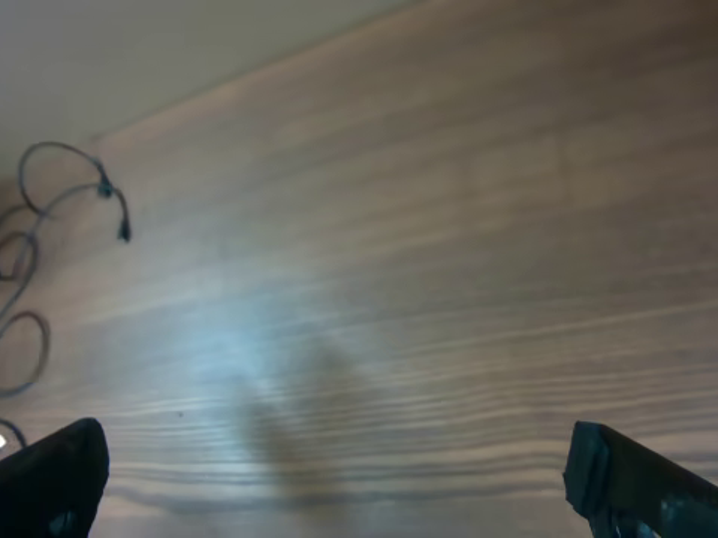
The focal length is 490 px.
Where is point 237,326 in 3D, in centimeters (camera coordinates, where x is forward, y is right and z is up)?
(62.2, -15.7, -7.4)

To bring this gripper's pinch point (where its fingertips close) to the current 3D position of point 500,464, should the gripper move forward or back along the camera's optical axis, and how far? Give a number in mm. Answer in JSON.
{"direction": "forward", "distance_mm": 358}

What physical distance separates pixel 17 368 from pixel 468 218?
0.736 m

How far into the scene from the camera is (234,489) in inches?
21.39

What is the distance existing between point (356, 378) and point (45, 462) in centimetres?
47.3

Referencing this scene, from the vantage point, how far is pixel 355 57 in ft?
2.338

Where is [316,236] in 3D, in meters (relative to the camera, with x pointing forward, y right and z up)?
(0.623, -0.055, 0.041)

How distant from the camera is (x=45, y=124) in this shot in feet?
2.834

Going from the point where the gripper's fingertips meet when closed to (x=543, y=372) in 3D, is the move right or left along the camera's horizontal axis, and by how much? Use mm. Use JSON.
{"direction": "right", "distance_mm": 179}

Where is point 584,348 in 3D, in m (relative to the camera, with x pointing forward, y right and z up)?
(0.461, 0.211, -0.075)

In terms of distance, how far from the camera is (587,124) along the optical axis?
538mm

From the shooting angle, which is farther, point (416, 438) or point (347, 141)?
point (347, 141)

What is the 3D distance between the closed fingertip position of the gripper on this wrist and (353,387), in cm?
44.8

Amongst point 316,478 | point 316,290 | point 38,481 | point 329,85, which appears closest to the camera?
point 38,481

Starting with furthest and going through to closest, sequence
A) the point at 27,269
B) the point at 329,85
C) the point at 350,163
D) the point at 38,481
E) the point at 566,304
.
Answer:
1. the point at 27,269
2. the point at 329,85
3. the point at 350,163
4. the point at 566,304
5. the point at 38,481

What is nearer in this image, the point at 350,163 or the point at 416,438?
the point at 416,438

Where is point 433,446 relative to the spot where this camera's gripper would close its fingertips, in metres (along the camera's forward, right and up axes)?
(0.386, 0.076, -0.140)

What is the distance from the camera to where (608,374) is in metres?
0.446

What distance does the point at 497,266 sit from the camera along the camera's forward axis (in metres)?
0.520

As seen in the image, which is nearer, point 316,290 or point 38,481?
point 38,481

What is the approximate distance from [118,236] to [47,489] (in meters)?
0.784

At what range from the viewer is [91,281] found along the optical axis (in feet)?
2.499

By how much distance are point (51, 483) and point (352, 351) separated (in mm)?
478

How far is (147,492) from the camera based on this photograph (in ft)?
1.917

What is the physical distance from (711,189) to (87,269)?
2.764 ft

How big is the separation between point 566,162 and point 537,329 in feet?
0.621

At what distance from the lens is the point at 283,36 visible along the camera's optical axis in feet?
2.437
